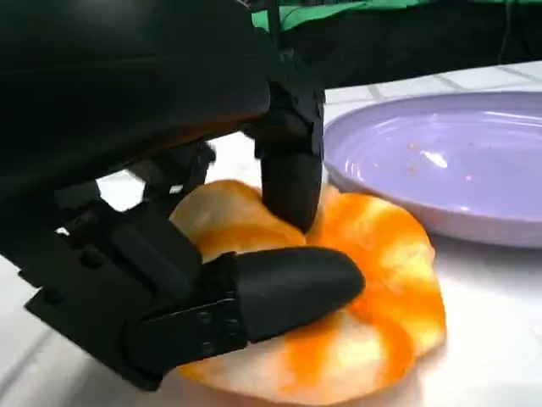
> Tell me how far into the scene the surface at (452, 19) sits, measured from the camera. No need to be exact.
about 64 centimetres
> Tell me how far into the scene the surface at (349, 24) sits, measured from the camera. No need to be exact.
about 66 centimetres
> how far the surface at (452, 19) from the surface at (349, 24)
No need to be exact.
about 20 centimetres
